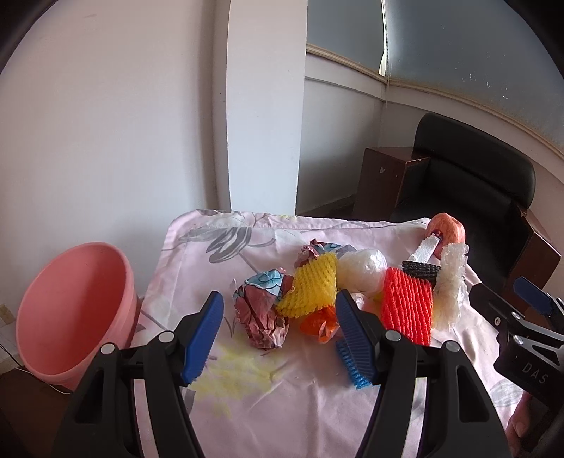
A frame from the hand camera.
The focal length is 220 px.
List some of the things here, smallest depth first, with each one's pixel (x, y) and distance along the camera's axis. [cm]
1. orange plastic wrapper: [323, 324], 17.5 cm
2. clear bubble wrap: [449, 290], 18.1 cm
3. yellow foam net: [314, 288], 19.4 cm
4. crumpled patterned paper: [256, 299], 19.9 cm
5. crumpled patterned paper: [312, 251], 25.9 cm

